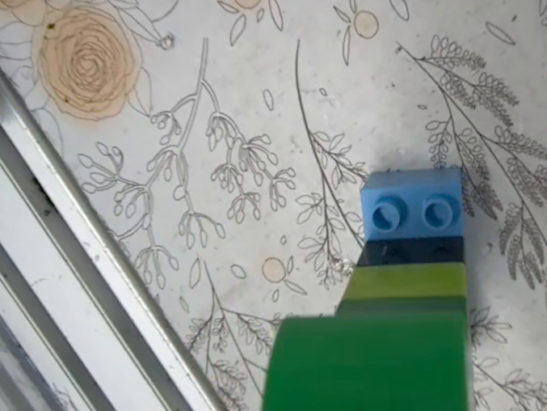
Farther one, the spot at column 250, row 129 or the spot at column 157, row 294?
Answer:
spot at column 157, row 294
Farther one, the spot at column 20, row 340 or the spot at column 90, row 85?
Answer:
spot at column 20, row 340
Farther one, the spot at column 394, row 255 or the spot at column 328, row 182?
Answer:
spot at column 328, row 182
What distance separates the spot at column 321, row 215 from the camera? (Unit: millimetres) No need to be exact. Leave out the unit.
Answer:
196
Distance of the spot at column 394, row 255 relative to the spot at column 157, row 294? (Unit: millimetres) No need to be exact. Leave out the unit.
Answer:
107
